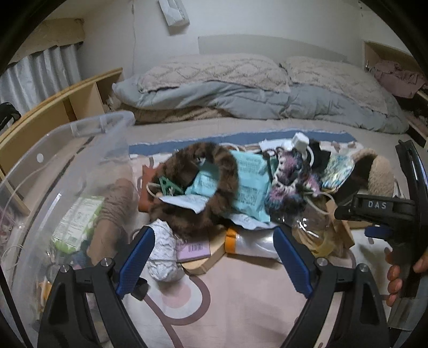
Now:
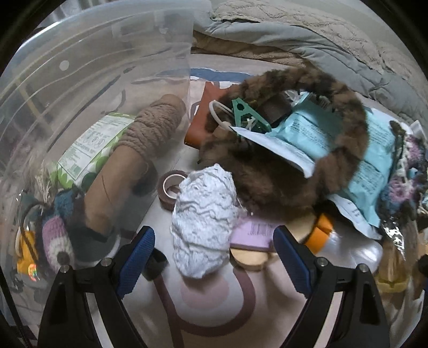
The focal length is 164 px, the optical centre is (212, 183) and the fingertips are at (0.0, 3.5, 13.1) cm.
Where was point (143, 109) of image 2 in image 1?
[107, 192]
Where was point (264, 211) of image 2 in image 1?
[193, 237]
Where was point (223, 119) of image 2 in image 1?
[157, 191]
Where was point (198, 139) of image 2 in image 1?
[146, 207]
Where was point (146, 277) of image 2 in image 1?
[138, 298]
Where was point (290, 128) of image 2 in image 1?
[197, 184]
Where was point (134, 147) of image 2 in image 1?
[110, 219]
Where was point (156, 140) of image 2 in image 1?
[121, 213]
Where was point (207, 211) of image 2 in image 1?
[158, 242]
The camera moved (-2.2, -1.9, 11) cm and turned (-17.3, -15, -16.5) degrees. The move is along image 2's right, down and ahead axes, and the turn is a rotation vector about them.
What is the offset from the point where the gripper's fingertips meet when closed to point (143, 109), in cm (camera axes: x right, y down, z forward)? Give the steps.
In image 1: (107, 192)
Lens distortion: too large to triangulate
Depth ≈ 17.8 cm
Right of the camera ≈ -8.6 cm
Down from the camera ≈ -9.2 cm
Offset = (right, down, depth) - fingertips = (-8.6, -9.2, 17.8) - (0.0, 3.5, 13.1) = (-8.6, -12.7, 4.7) cm
Is that point where the fingertips would close? no
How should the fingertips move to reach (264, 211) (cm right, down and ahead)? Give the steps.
In image 1: (193, 237)
Lens distortion: too large to triangulate
Depth ≈ 13.8 cm
Right of the camera ≈ 4.6 cm
Down from the camera ≈ 2.5 cm
Offset = (right, down, depth) - fingertips = (4.6, 2.5, 13.8) - (0.0, 3.5, 13.1) = (4.6, -1.0, 0.7) cm
Is that point where the fingertips would close? maybe
